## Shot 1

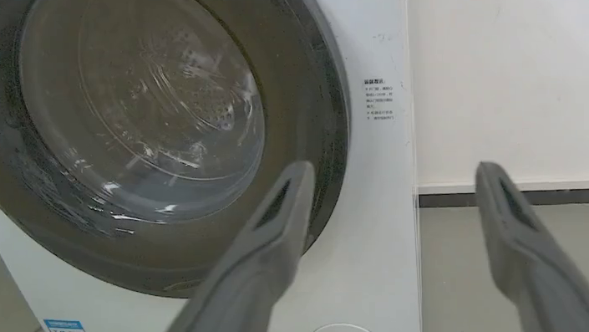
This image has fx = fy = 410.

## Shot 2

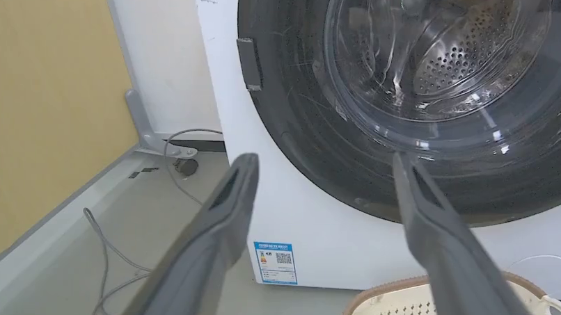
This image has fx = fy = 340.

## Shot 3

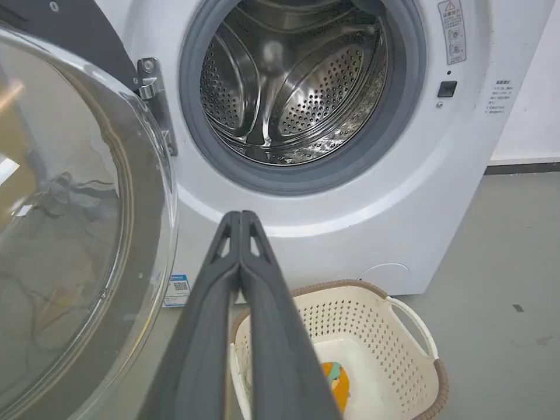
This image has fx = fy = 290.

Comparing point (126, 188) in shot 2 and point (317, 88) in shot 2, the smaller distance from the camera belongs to point (317, 88) in shot 2.
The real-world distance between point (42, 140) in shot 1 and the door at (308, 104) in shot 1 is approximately 37cm.
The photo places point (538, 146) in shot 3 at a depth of 109cm.
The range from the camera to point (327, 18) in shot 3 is 62cm.
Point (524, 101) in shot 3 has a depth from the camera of 98cm.
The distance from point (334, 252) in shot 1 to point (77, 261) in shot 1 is 34cm.
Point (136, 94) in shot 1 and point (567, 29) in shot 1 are 82cm apart.
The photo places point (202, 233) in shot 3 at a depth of 51cm.
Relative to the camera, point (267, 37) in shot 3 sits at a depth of 67cm.
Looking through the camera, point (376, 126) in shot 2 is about 47cm away.
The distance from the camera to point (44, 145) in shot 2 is 88cm.
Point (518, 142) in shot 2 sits 40cm from the camera.
